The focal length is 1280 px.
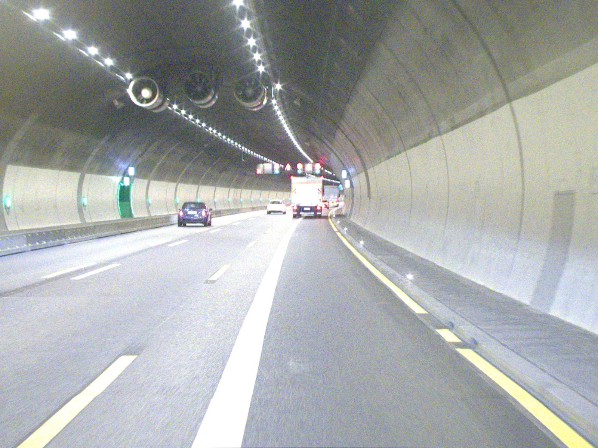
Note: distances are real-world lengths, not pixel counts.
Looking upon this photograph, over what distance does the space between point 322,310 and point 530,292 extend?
3029 millimetres

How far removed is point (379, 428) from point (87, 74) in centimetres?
4812

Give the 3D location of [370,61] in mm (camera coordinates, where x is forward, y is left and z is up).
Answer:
(36052, -2006, 4563)

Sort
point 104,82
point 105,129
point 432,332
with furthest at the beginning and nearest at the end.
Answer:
point 105,129
point 104,82
point 432,332

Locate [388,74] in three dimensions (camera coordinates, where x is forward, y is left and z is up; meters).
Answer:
(34.84, -2.44, 4.06)

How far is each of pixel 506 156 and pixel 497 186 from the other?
1363mm

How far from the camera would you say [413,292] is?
21.7m

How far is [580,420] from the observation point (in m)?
8.90

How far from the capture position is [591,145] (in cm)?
1569

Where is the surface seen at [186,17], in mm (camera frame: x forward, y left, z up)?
(47018, 4142, 7525)

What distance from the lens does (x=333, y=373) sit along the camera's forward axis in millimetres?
11517

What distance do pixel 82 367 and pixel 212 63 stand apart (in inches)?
2070

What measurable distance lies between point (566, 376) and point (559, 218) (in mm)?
7189

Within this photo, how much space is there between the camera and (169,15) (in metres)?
46.6

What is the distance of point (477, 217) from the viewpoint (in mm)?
26022

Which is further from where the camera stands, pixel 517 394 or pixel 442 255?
pixel 442 255

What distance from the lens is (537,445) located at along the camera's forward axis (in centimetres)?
812

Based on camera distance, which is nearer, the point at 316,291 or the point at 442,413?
the point at 442,413

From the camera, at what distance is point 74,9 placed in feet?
138

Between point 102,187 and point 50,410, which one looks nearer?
point 50,410

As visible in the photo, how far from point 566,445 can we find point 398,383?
117 inches

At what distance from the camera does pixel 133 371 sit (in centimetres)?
1162

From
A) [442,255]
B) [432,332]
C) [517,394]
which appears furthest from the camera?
[442,255]
